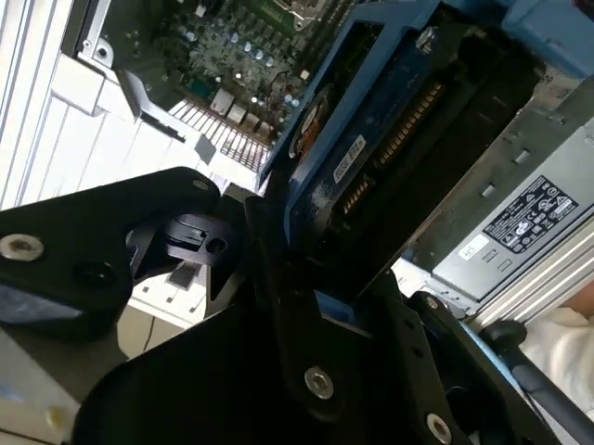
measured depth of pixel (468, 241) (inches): 12.8
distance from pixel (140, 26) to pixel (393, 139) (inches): 12.7
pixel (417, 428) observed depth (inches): 2.6
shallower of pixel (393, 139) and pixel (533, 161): pixel (393, 139)
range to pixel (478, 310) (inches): 14.2
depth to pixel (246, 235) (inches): 4.1
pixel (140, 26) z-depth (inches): 12.8
